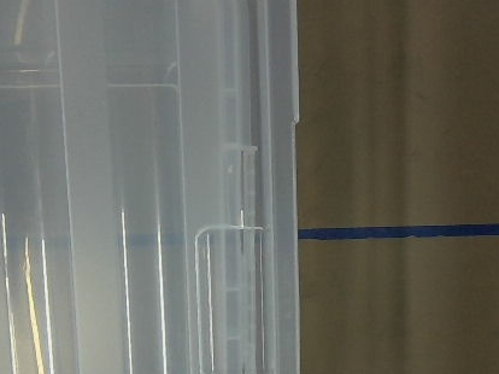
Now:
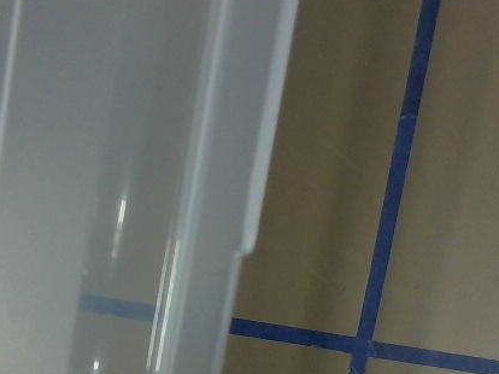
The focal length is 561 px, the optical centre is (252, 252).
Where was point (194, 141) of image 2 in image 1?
[410, 115]
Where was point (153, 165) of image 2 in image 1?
[387, 137]
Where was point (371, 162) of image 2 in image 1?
out of view
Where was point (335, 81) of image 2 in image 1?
[495, 55]
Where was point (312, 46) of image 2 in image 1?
[476, 35]
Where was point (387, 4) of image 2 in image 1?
out of view
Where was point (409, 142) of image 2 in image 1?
out of view
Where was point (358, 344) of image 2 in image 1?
out of view
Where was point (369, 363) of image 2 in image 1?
out of view
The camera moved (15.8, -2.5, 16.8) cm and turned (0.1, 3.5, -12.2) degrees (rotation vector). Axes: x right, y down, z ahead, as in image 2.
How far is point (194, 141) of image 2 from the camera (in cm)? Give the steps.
Same point in image 1: (410, 115)
Lens distortion: small
With the camera's turn undone = (410, 115) rotated by (-0.1, -3.5, 12.2) degrees = (398, 151)
Disparity in x = 398 - 194 = 204 px
Pixels from centre = 398 - 252 = 146 px
Depth = (focal length * move right - pixels from centre * move ahead) / disparity = (561 * 15.8 - 146 * 16.8) / 204 = (8863.8 - 2452.8) / 204 = 6411 / 204 = 31.4 cm
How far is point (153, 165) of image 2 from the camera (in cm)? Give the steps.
Same point in image 1: (387, 137)
Lens distortion: small
With the camera's turn undone = (387, 137) rotated by (-0.1, -3.5, 12.2) degrees = (372, 167)
Disparity in x = 372 - 153 = 219 px
Pixels from centre = 372 - 252 = 120 px
Depth = (focal length * move right - pixels from centre * move ahead) / disparity = (561 * 15.8 - 120 * 16.8) / 219 = (8863.8 - 2016) / 219 = 6847.8 / 219 = 31.3 cm
